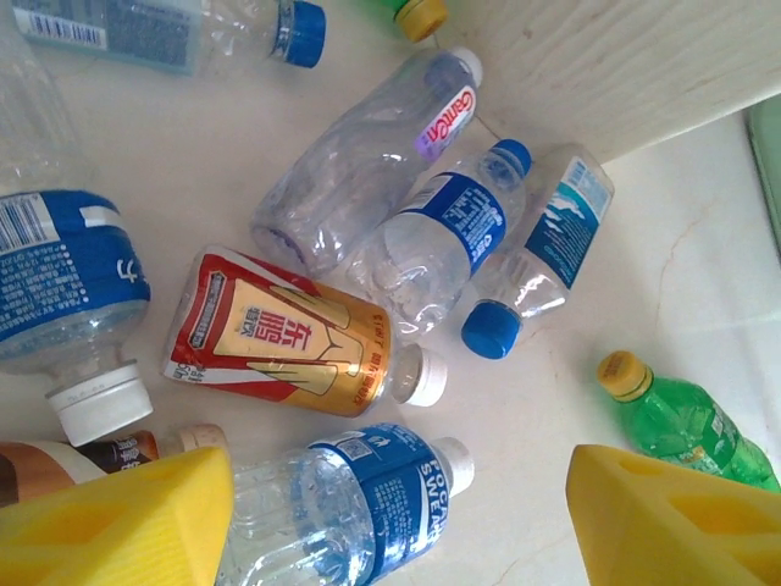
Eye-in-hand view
<question>For someone standing across from the camera and looking straight back at it, is the green bottle at 674,421 to the right or left of the blue-labelled bottle at 75,287?</question>
<answer>Left</answer>
<question>Which statement about distance from the camera is false: the green bottle at 674,421 is nearer or the blue-labelled bottle at 75,287 is nearer?</question>
<answer>The green bottle is nearer</answer>
<question>Which way would a fan aimed from the green bottle at 674,421 at the blue-labelled bottle at 75,287 push the air, right or left as seen by the camera?</question>
<answer>Left</answer>
